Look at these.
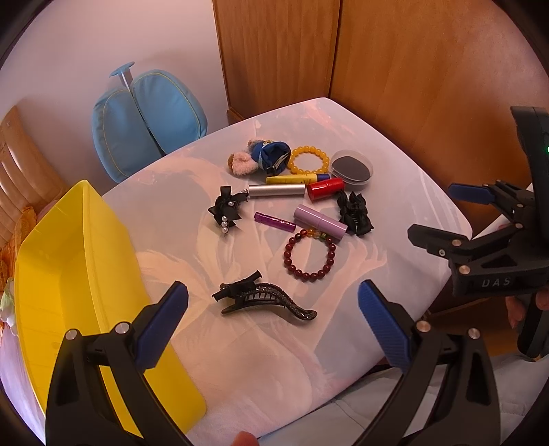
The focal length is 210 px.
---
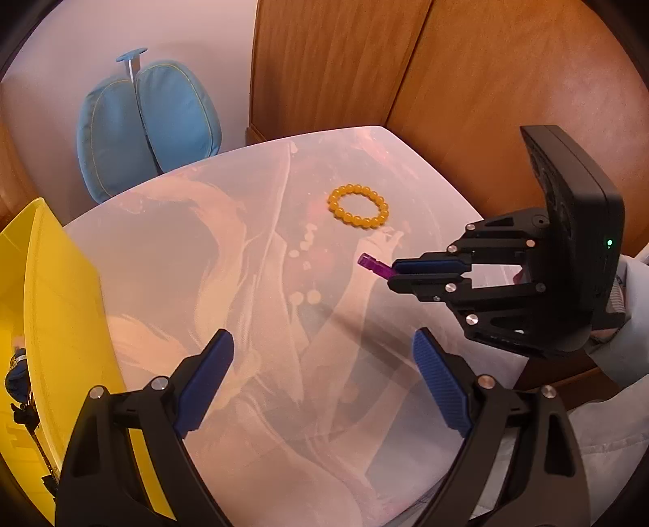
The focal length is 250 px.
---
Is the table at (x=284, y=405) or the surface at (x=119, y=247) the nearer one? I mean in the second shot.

the table at (x=284, y=405)

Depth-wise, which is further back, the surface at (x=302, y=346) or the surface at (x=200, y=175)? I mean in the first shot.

the surface at (x=200, y=175)

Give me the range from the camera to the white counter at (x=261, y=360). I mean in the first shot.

20.7cm

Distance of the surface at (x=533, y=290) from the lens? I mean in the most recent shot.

10.7cm

